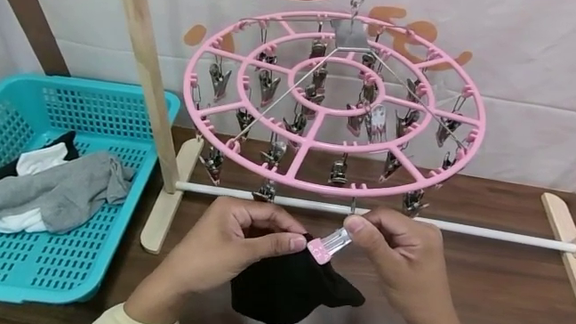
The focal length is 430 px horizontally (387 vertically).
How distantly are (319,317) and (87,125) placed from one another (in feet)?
1.570

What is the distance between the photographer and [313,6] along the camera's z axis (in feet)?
1.670

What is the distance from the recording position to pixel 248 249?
1.136ft

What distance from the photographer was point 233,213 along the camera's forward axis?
35.2cm

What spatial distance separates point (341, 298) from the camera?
0.356 m

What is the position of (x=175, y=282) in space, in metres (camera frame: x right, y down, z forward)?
(-0.087, 0.103, 0.333)

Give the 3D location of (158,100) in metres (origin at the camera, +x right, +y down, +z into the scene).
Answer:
(-0.144, -0.076, 0.471)

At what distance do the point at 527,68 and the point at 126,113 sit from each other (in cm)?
58.5

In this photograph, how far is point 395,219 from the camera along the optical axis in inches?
13.53

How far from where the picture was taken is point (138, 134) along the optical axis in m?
0.689

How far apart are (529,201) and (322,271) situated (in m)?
0.502

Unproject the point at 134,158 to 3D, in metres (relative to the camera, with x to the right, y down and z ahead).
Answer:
(-0.231, -0.007, 0.644)

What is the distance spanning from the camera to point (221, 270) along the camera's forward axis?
1.112 ft

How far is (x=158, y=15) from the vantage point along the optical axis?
1.787 feet

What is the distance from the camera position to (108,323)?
0.334 metres
